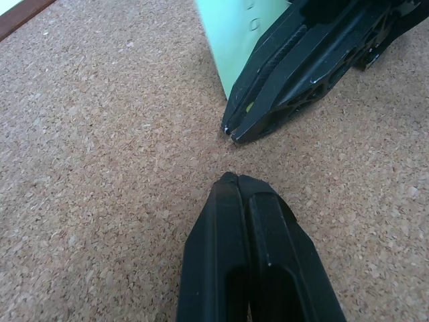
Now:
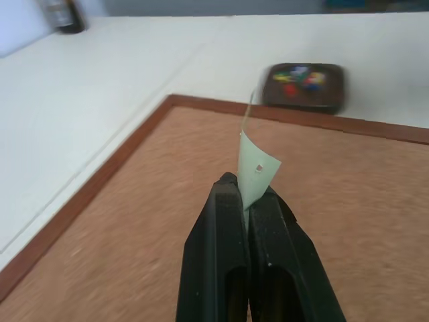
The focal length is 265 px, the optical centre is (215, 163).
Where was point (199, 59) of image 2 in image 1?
out of view
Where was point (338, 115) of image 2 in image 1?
out of view
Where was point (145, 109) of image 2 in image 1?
out of view
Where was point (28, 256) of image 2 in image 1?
out of view
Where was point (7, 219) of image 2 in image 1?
out of view
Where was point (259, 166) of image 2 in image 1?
moved
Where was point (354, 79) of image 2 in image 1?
out of view
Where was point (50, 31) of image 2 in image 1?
out of view
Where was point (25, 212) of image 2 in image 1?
out of view
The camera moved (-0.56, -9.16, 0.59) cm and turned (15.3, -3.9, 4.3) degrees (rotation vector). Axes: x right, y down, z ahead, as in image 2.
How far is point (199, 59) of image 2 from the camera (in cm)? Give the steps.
Same point in image 1: out of view, so can't triangulate
Depth by eye ≈ 40.4 cm
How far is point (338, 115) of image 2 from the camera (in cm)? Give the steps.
Same point in image 1: out of view, so can't triangulate
Depth by eye ≈ 26.0 cm
